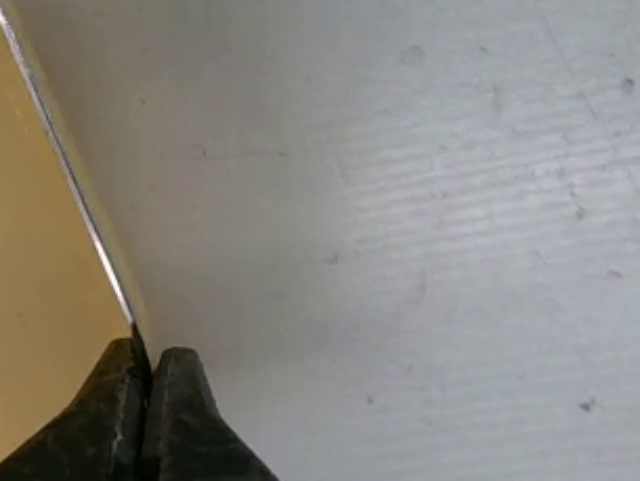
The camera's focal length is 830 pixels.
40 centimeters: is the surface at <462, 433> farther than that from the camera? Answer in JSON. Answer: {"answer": false}
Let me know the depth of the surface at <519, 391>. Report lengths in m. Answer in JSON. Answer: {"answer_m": 0.186}
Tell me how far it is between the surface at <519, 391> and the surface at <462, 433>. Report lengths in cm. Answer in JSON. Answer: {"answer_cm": 1.6}
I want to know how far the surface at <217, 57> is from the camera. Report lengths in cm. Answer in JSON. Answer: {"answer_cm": 16.0}
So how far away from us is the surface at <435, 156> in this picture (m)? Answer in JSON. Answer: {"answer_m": 0.168}
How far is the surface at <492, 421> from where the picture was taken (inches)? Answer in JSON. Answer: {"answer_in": 7.4}
